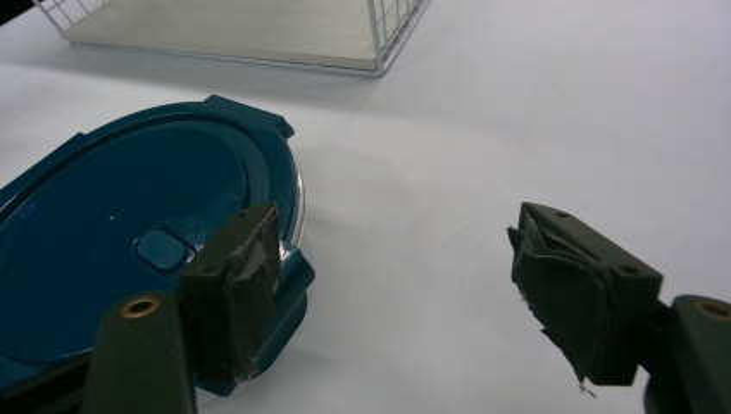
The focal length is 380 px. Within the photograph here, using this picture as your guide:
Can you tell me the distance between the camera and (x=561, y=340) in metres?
0.08

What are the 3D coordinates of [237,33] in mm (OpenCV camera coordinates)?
(-124, -170, 363)

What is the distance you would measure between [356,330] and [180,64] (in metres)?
0.32

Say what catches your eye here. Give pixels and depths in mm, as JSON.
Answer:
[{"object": "lid", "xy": [130, 242], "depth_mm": 173}]

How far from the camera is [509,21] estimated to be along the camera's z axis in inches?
11.97

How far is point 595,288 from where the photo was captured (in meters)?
0.07

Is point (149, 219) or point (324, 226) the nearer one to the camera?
point (149, 219)

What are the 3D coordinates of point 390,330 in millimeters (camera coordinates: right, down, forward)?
(12, 57, 175)

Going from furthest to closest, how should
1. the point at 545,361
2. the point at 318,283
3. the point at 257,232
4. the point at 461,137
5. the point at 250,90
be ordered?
1. the point at 250,90
2. the point at 461,137
3. the point at 318,283
4. the point at 545,361
5. the point at 257,232

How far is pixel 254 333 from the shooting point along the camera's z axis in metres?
0.08

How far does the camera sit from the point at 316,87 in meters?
0.30

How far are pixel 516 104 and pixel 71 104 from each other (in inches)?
15.42

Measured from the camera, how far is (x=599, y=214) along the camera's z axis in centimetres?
19.2

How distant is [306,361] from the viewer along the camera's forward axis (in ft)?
0.57

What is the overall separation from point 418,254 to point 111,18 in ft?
1.55

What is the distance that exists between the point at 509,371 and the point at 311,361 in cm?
8.8

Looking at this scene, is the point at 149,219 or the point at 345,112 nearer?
the point at 149,219

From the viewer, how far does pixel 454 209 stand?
8.20 inches
